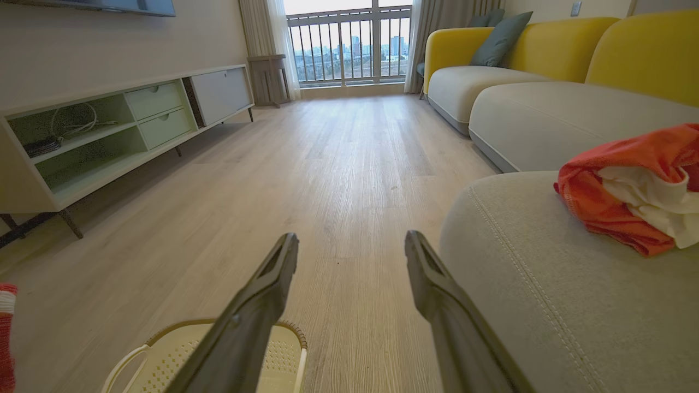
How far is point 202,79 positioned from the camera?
6.000ft

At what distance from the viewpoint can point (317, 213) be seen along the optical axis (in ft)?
3.662

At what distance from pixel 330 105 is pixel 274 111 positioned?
65.1 cm

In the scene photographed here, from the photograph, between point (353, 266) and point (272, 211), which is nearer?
point (353, 266)

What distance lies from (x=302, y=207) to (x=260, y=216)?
0.176 m

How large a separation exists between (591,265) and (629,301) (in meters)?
0.048

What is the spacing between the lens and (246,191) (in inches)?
53.27

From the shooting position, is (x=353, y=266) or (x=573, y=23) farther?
(x=573, y=23)

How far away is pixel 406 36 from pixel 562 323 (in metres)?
4.225

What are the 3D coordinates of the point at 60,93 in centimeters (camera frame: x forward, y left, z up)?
(128.2, 144.4, 52.1)

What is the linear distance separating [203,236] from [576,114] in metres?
1.356

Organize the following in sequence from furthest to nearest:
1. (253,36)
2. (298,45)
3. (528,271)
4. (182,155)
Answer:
(298,45)
(253,36)
(182,155)
(528,271)

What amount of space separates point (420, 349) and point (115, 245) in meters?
1.169

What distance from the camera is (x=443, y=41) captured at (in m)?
2.583

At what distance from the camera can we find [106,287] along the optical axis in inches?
32.79

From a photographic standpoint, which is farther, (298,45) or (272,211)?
(298,45)

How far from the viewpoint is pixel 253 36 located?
3.310 m

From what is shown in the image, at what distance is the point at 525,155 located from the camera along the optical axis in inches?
39.54

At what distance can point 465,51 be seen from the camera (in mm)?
2549

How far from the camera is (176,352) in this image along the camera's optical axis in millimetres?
481

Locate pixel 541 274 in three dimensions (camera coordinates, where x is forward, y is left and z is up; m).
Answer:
(0.288, -0.208, -0.084)

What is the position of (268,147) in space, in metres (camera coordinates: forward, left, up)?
(1.955, 0.584, 0.354)

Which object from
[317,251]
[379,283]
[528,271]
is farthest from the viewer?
[317,251]
